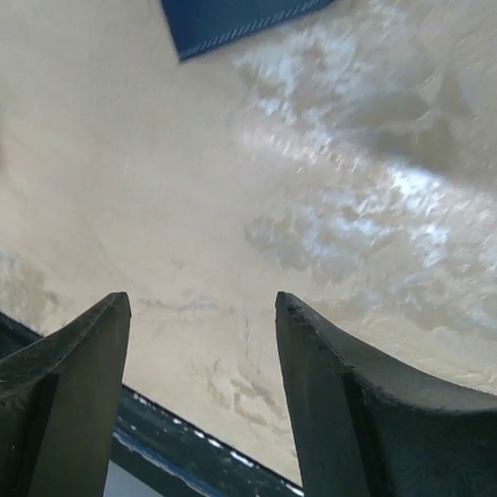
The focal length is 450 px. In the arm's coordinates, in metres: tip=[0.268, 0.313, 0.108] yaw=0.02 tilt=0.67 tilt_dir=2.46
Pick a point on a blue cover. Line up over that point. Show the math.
Blue cover: pixel (214, 5)
Spot straight below the gripper: (301, 211)
Offset right in the picture ≈ -0.036 m
Offset up in the picture ≈ 0.090 m
Picture right, in the arm's axes = (cos(yaw), sin(yaw)) = (cos(0.02), sin(0.02)) = (1.000, 0.020)
Picture up, in the arm's axes = (-sin(yaw), cos(yaw)) = (-0.020, 1.000)
Move = offset right × picture right + offset up × picture up = -0.036 × (1.000, 0.020) + 0.090 × (-0.020, 1.000) = (-0.038, 0.089) m
Goal = tip + move = (0.268, 0.313) + (-0.038, 0.089) = (0.230, 0.402) m
Distance to move = √((-0.038)² + 0.089²) = 0.097 m
Lined up already (within 0.02 m)? 0.097 ≥ 0.02, so no
